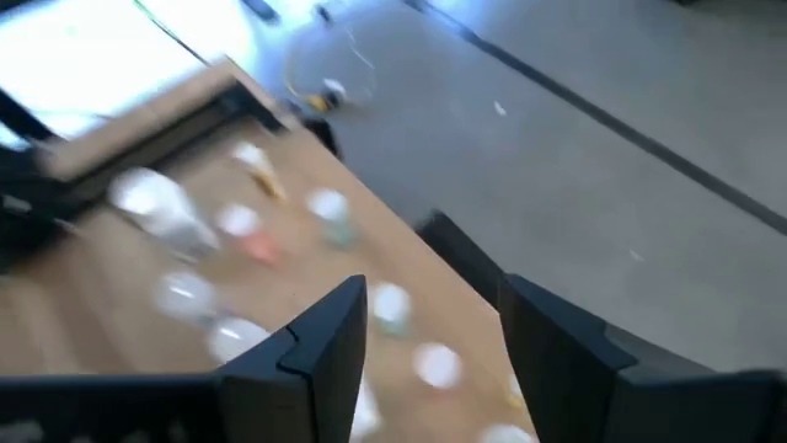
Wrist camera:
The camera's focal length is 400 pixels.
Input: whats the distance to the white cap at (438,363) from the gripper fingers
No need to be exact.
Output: Distance from the claw tips to the white cap at (438,363) is estimated at 16 centimeters.
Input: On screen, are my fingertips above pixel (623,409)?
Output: Yes.
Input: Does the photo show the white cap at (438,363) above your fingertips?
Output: No.
